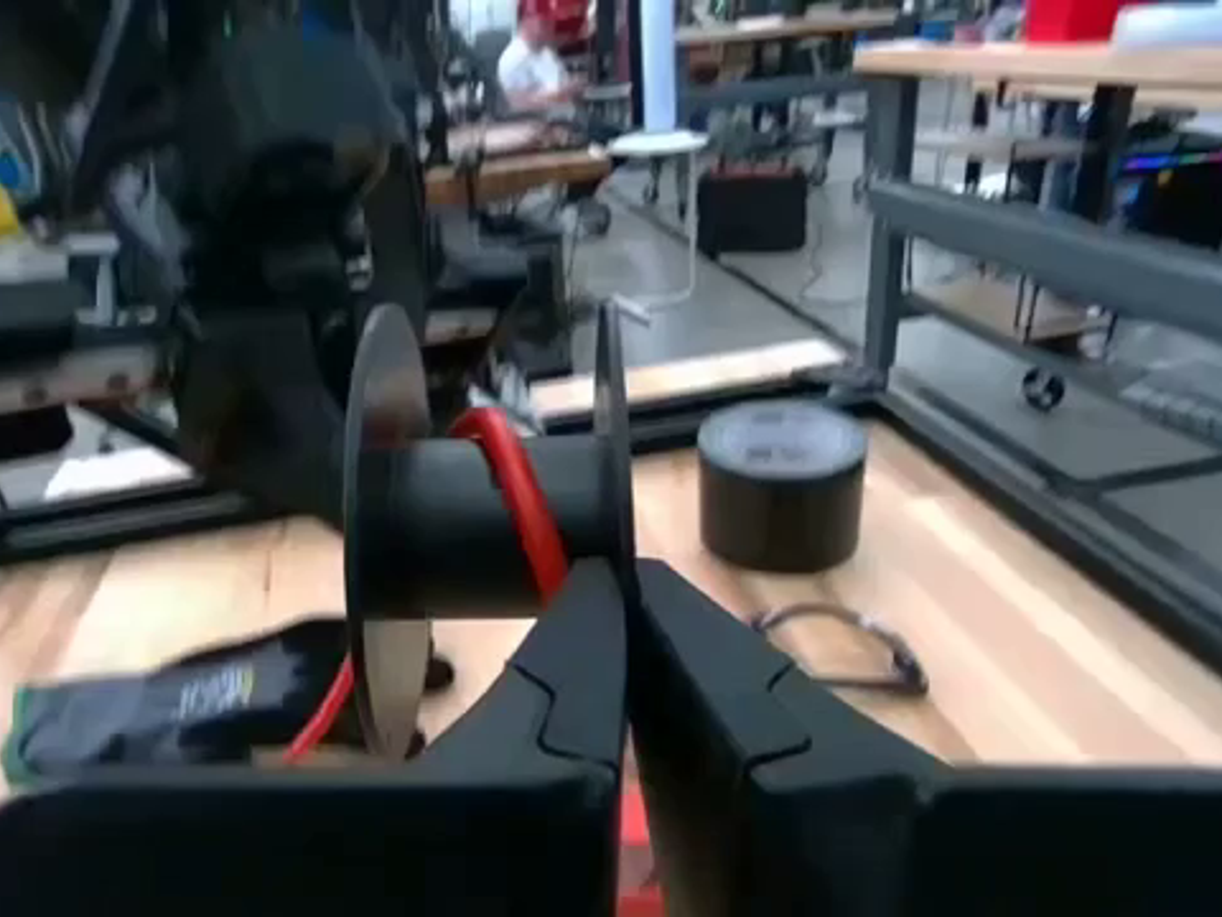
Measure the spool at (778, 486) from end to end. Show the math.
Physical size: about 9.8 cm
Opposite edges: (701, 486), (861, 486)
Size in pixels = 861 - 701 = 160 px
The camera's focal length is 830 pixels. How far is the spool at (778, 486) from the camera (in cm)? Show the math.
Depth = focal length * physical size / size in pixels = 830 * 9.8 / 160 = 50.8 cm
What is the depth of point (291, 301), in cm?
24.2
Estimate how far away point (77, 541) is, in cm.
63.1
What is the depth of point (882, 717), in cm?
41.3
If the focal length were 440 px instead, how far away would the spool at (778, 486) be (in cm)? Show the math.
Depth = focal length * physical size / size in pixels = 440 * 9.8 / 160 = 26.9 cm
